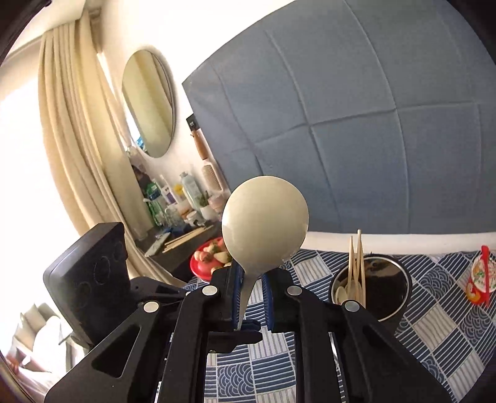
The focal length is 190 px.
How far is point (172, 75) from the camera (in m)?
0.552
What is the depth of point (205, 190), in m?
0.787
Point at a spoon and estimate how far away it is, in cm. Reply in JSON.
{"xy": [266, 211], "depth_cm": 7.7}
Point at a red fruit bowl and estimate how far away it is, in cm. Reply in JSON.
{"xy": [205, 274], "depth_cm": 46.5}
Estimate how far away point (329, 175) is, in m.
0.424
